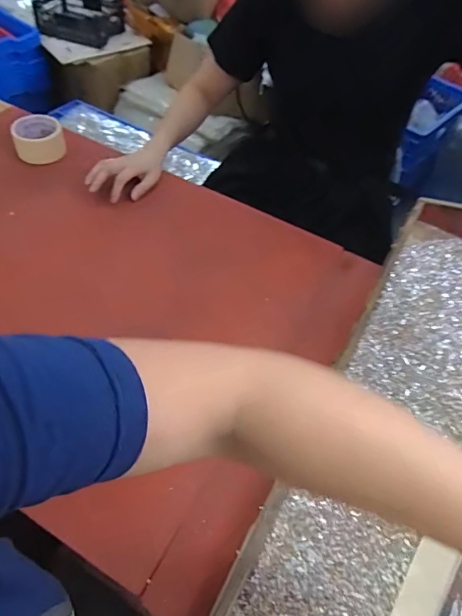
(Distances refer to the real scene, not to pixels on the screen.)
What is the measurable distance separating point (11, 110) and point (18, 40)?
4.955 feet

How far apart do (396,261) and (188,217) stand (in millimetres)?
385

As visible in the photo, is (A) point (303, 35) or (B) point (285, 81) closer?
(A) point (303, 35)

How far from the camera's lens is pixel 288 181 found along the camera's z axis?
1020 millimetres

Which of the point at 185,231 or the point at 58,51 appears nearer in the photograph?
the point at 185,231

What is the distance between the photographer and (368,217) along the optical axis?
1025 millimetres

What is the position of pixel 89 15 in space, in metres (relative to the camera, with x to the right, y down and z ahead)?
(-0.730, -1.515, 2.262)

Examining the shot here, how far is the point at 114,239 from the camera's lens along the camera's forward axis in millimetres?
843

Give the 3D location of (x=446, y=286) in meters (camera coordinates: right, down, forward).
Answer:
(0.351, -0.035, 0.744)

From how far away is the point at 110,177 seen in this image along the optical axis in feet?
2.635

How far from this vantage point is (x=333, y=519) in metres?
0.504

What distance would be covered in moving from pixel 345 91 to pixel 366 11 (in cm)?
20.1

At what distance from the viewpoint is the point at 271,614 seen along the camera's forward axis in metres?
0.443

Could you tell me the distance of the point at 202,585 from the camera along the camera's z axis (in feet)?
1.559

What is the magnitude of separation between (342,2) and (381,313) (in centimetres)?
61.8

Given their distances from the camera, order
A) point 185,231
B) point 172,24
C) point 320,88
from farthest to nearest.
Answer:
point 172,24 → point 320,88 → point 185,231

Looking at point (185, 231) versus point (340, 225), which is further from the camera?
point (340, 225)

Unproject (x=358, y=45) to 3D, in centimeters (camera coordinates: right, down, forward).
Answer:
(27.8, -57.4, 97.3)

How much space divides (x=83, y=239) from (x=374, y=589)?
692 mm

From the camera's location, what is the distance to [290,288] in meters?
0.843

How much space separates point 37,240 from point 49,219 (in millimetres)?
49

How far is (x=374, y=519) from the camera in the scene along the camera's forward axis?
50.8 centimetres

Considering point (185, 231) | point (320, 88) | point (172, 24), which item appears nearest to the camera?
point (185, 231)
